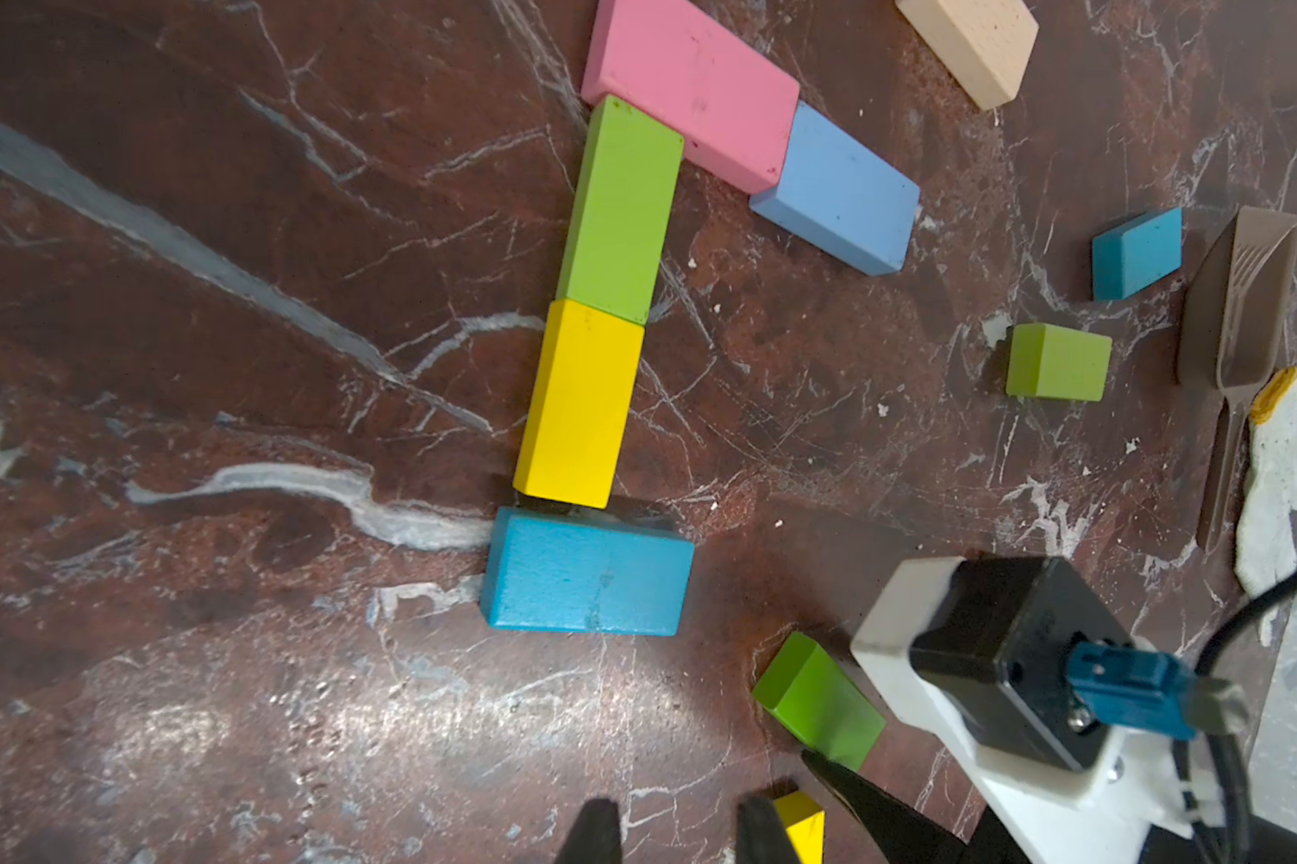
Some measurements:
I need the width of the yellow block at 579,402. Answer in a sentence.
The real width of the yellow block at 579,402 is roughly 2.7 centimeters.

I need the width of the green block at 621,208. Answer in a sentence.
The real width of the green block at 621,208 is roughly 2.7 centimeters.

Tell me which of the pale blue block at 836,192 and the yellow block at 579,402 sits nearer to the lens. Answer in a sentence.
When the pale blue block at 836,192 and the yellow block at 579,402 are compared by distance to the camera, the closer is the yellow block.

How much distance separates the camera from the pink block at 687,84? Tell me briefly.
The depth of the pink block at 687,84 is 15.8 centimeters.

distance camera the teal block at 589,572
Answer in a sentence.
The teal block at 589,572 has a depth from the camera of 16.7 centimeters.

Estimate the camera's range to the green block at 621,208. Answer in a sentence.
Measured from the camera, the green block at 621,208 is 15.6 centimeters away.

